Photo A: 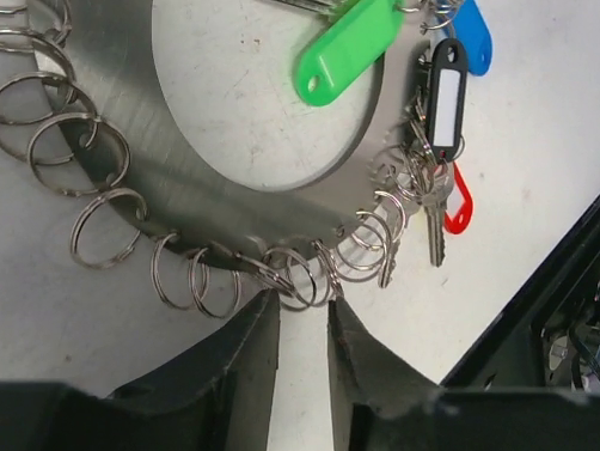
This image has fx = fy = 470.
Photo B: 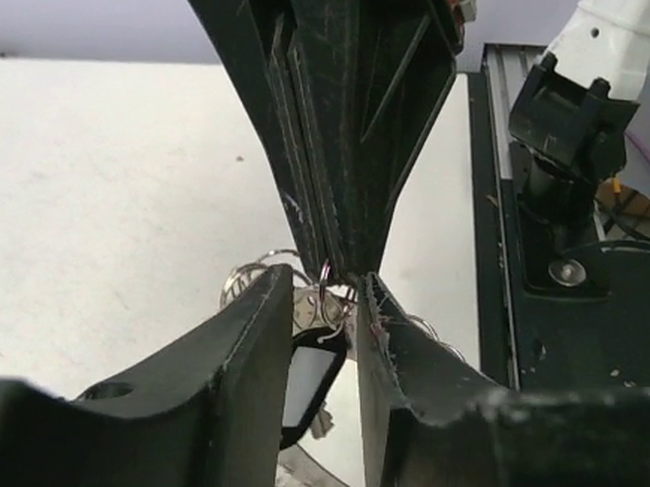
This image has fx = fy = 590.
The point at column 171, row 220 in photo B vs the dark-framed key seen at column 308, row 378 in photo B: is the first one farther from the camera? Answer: Yes
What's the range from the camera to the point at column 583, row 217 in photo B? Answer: 0.514 meters
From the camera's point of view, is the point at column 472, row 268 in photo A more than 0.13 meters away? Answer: Yes
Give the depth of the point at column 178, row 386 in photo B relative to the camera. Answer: 0.077 meters
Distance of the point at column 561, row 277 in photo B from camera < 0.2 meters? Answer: No
